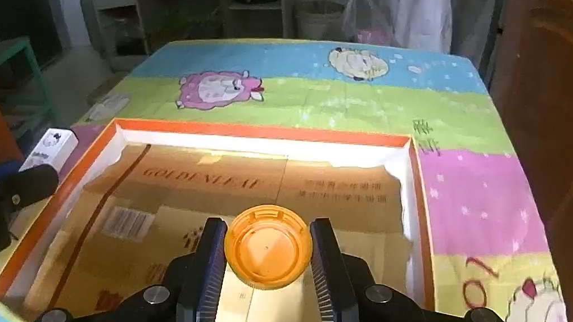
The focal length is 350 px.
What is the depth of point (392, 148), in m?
0.296
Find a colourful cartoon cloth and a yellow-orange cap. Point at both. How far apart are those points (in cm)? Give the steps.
Colourful cartoon cloth: pixel (491, 251), depth: about 22.2 cm
Yellow-orange cap: pixel (266, 241), depth: about 11.8 cm
Difference across the image: about 18.2 cm
Depth difference = 22.2 - 11.8 = 10.4 cm
Straight-line distance = sqrt(difference across the image^2 + depth difference^2) = sqrt(18.2^2 + 10.4^2) = 21.0 cm
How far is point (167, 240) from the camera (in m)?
0.250
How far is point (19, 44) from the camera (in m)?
1.240
